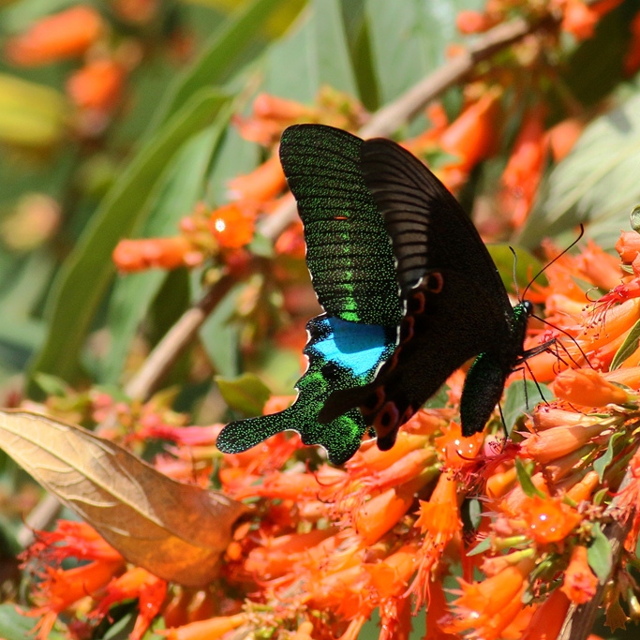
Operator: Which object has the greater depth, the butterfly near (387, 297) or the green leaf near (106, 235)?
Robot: the green leaf
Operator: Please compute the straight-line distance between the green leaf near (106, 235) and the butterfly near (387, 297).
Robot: 12.6 cm
